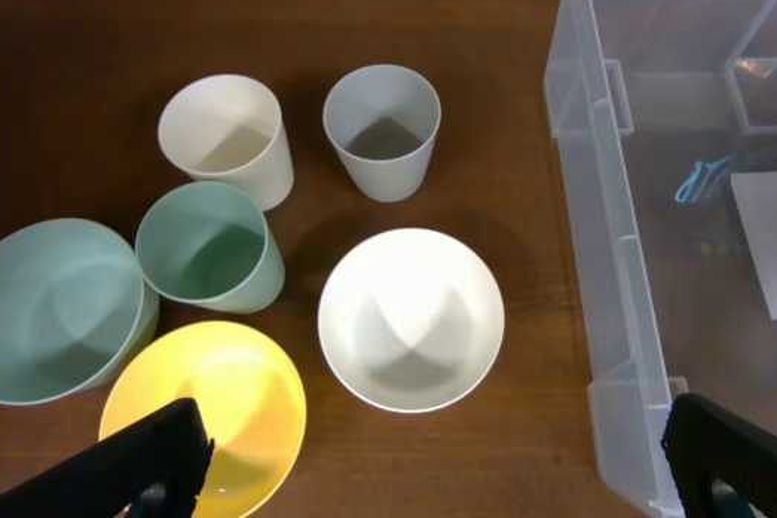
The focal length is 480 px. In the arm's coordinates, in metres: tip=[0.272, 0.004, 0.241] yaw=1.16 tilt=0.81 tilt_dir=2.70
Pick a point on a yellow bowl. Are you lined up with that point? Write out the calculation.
Yellow bowl: at (213, 362)
Where the gripper would land, going straight down: (426, 429)
Error right in the image: about -0.150 m
Error up in the image: about 0.041 m
Image right, in the arm's axes = (cos(yaw), sin(yaw)) = (cos(1.16), sin(1.16)) = (0.399, 0.917)
Image up, in the arm's axes = (-sin(yaw), cos(yaw)) = (-0.917, 0.399)
Move = error right * image right + error up * image up = -0.150 * (0.399, 0.917) + 0.041 * (-0.917, 0.399) = (-0.097, -0.121) m
New position = tip + move = (0.272, 0.004) + (-0.097, -0.121) = (0.175, -0.117) m
Length of the move = sqrt((-0.097)^2 + (-0.121)^2) = 0.155 m
Lined up (within 0.02 m)? 0.155 >= 0.02, so no
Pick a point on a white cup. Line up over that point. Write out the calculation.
White cup: at (223, 140)
Where the gripper would land, going straight down: (426, 429)
Error right in the image: about -0.158 m
Error up in the image: about 0.202 m
Image right, in the arm's axes = (cos(yaw), sin(yaw)) = (cos(1.16), sin(1.16)) = (0.399, 0.917)
Image up, in the arm's axes = (-sin(yaw), cos(yaw)) = (-0.917, 0.399)
Move = error right * image right + error up * image up = -0.158 * (0.399, 0.917) + 0.202 * (-0.917, 0.399) = (-0.248, -0.064) m
New position = tip + move = (0.272, 0.004) + (-0.248, -0.064) = (0.024, -0.060) m
Length of the move = sqrt((-0.248)^2 + (-0.064)^2) = 0.256 m
Lined up before the move (within 0.02 m)? 0.256 >= 0.02, so no
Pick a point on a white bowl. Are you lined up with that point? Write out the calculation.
White bowl: at (412, 315)
Where the gripper would land, going straight down: (426, 429)
Error right in the image: about -0.012 m
Error up in the image: about 0.079 m
Image right, in the arm's axes = (cos(yaw), sin(yaw)) = (cos(1.16), sin(1.16)) = (0.399, 0.917)
Image up, in the arm's axes = (-sin(yaw), cos(yaw)) = (-0.917, 0.399)
Move = error right * image right + error up * image up = -0.012 * (0.399, 0.917) + 0.079 * (-0.917, 0.399) = (-0.077, 0.021) m
New position = tip + move = (0.272, 0.004) + (-0.077, 0.021) = (0.195, 0.025) m
Length of the move = sqrt((-0.077)^2 + 0.021^2) = 0.080 m
Lined up (within 0.02 m)? 0.080 >= 0.02, so no
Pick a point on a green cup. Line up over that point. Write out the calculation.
Green cup: at (207, 248)
Where the gripper would land, going straight down: (426, 429)
Error right in the image: about -0.162 m
Error up in the image: about 0.121 m
Image right, in the arm's axes = (cos(yaw), sin(yaw)) = (cos(1.16), sin(1.16)) = (0.399, 0.917)
Image up, in the arm's axes = (-sin(yaw), cos(yaw)) = (-0.917, 0.399)
Move = error right * image right + error up * image up = -0.162 * (0.399, 0.917) + 0.121 * (-0.917, 0.399) = (-0.176, -0.100) m
New position = tip + move = (0.272, 0.004) + (-0.176, -0.100) = (0.096, -0.096) m
Length of the move = sqrt((-0.176)^2 + (-0.100)^2) = 0.202 m
Lined up before the move (within 0.02 m)? 0.202 >= 0.02, so no
